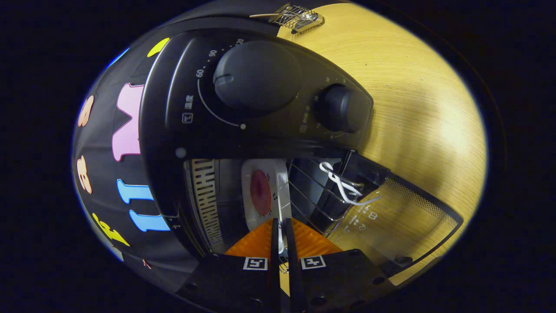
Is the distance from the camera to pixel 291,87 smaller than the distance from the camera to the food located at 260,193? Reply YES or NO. YES.
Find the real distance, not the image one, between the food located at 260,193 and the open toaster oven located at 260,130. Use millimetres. 146
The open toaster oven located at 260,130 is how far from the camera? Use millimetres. 68
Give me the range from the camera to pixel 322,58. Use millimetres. 64
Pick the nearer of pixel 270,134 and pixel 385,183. pixel 270,134
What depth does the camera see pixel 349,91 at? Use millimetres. 70
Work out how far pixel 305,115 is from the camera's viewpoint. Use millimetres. 77
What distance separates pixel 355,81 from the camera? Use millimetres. 86
